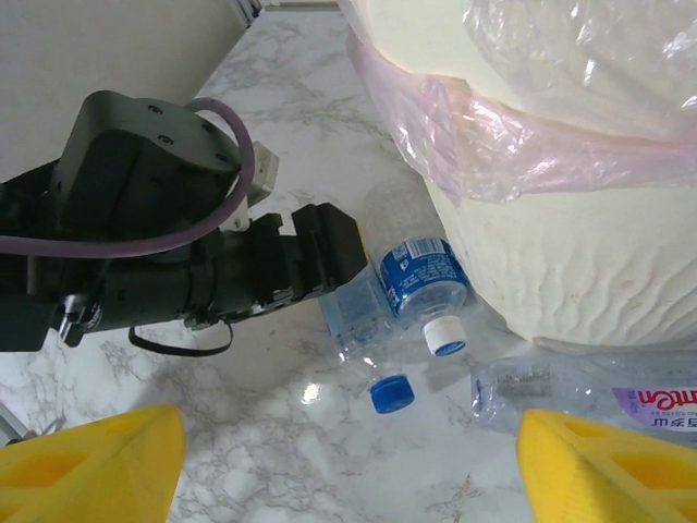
claw tip to the translucent pinkish liner bag seen at (512, 151) distance: 10 cm
